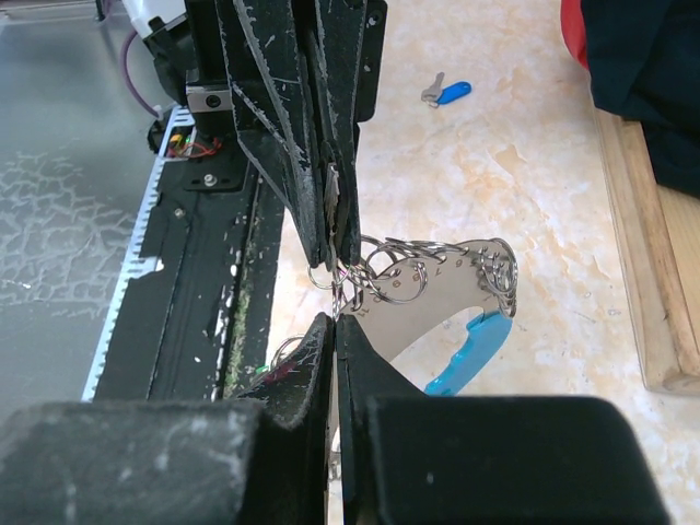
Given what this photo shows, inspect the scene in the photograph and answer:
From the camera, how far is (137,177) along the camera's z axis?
507 mm

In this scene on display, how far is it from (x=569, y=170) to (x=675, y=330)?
201mm

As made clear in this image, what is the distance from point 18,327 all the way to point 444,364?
0.424 m

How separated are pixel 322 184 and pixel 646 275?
0.332m

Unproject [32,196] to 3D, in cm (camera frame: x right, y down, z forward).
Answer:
(-38.3, -8.4, 51.0)

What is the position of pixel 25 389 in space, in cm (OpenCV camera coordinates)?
(-30.6, 11.7, 40.0)

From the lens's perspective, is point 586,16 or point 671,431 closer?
point 671,431

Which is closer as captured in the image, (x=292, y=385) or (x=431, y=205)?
(x=292, y=385)

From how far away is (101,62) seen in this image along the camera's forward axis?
620 millimetres

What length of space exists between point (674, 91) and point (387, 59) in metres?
0.319

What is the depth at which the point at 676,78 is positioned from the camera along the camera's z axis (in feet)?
1.241

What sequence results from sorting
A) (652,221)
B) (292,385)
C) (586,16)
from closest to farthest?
(292,385)
(652,221)
(586,16)

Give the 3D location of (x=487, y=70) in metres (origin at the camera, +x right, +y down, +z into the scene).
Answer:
(0.170, -0.241, 0.525)

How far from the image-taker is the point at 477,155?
1.534 ft

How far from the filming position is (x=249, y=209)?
1.558 ft

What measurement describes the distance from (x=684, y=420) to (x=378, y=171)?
0.351 metres

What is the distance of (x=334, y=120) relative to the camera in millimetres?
127

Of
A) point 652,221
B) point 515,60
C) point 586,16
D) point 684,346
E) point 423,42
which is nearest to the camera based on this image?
point 684,346

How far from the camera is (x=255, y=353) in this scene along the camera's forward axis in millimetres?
410

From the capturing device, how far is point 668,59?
37.7 cm

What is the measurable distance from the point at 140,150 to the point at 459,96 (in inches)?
15.60

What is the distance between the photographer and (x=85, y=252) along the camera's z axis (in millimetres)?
464

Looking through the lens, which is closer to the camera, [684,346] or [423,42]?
[684,346]
